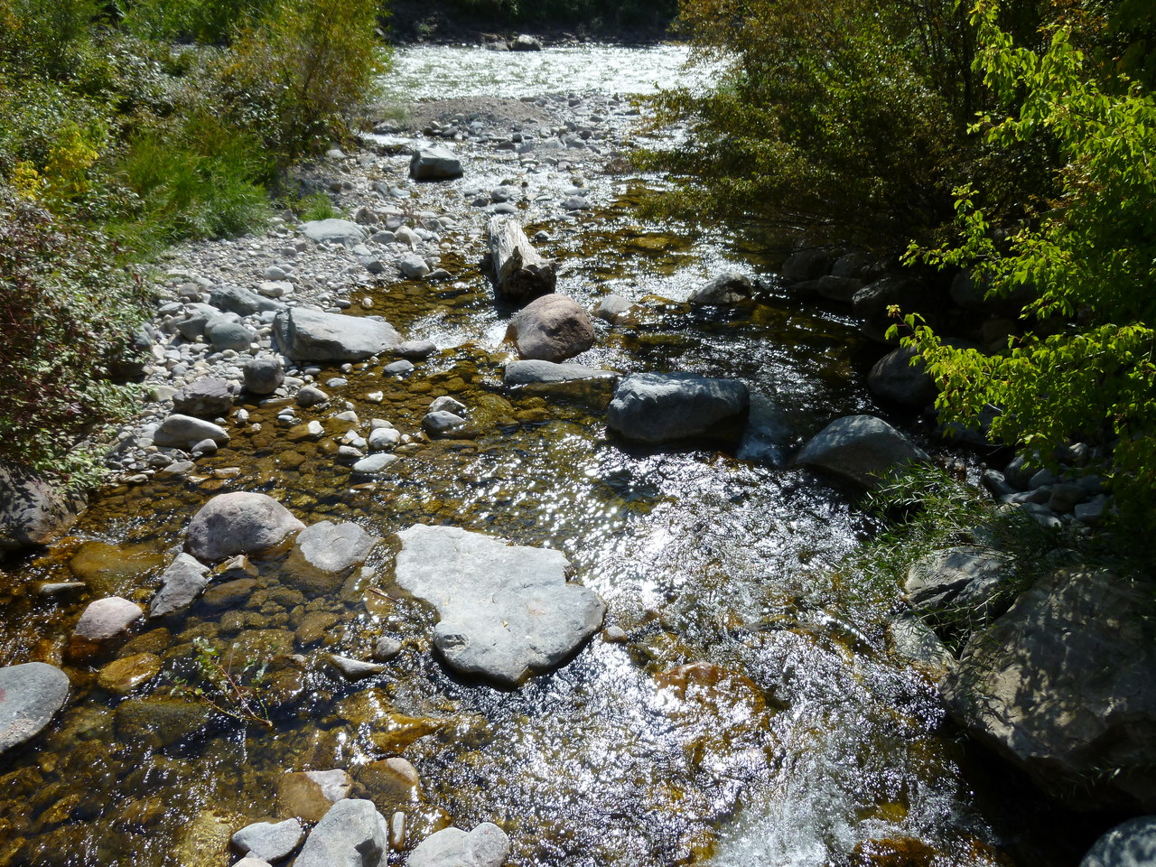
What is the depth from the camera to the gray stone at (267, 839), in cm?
347.6
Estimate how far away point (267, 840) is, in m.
3.406
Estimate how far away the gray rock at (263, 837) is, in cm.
347.6
